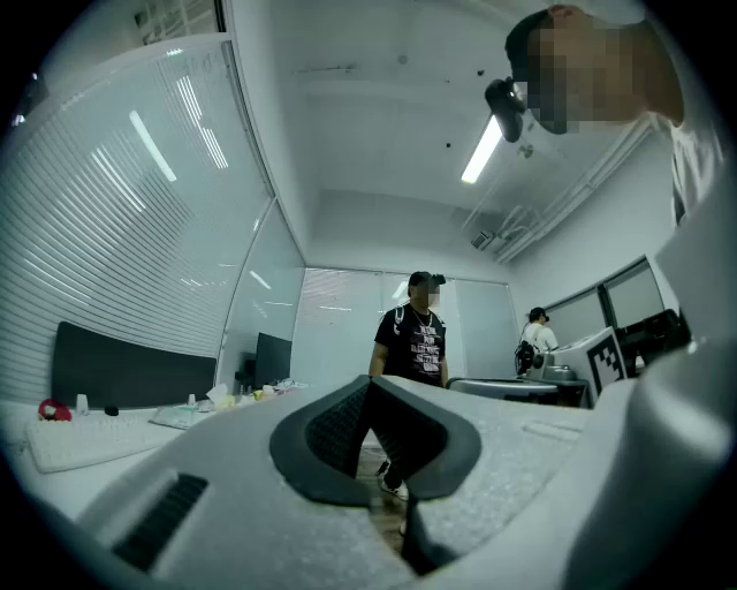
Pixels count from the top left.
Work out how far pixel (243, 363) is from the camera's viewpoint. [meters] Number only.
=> 1.111
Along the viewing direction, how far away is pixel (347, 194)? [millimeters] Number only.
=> 3092
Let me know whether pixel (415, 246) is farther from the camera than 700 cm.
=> No.
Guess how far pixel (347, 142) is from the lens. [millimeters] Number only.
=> 2019
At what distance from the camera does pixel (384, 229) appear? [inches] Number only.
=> 116.5
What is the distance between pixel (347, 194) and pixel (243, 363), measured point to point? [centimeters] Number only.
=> 319.5
